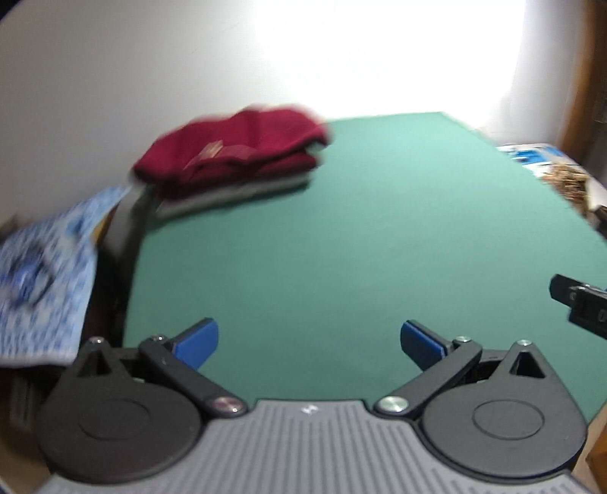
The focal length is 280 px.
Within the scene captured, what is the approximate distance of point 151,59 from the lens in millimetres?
438

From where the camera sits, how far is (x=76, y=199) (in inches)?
22.58

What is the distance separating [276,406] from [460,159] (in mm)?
589

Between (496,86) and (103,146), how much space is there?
1211 mm

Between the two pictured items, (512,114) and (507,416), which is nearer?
(507,416)

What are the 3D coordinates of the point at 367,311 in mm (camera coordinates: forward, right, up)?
(285, 56, -59)

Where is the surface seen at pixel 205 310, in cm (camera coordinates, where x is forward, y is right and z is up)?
(29.6, -12.1, -6.3)

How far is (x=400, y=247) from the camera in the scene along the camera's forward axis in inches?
13.58

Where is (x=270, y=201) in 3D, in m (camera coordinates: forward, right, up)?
(0.429, -0.066, 0.080)

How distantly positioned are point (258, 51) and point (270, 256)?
1.612ft

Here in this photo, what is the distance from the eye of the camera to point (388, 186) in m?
0.442

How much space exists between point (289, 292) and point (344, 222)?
132 mm

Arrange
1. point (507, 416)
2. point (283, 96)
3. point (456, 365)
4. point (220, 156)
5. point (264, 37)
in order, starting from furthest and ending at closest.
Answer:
1. point (283, 96)
2. point (264, 37)
3. point (220, 156)
4. point (456, 365)
5. point (507, 416)

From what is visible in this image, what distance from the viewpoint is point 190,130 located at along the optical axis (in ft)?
1.305

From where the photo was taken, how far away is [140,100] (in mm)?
492

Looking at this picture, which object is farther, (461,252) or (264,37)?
(264,37)

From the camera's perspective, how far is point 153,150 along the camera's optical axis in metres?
0.380

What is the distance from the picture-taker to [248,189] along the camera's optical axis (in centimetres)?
43.0

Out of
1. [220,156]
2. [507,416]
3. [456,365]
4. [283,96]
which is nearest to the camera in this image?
[507,416]

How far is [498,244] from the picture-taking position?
335 mm

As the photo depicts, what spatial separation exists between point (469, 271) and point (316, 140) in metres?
0.288

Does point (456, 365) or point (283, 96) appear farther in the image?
point (283, 96)

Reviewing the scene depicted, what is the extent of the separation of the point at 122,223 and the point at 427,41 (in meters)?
0.998
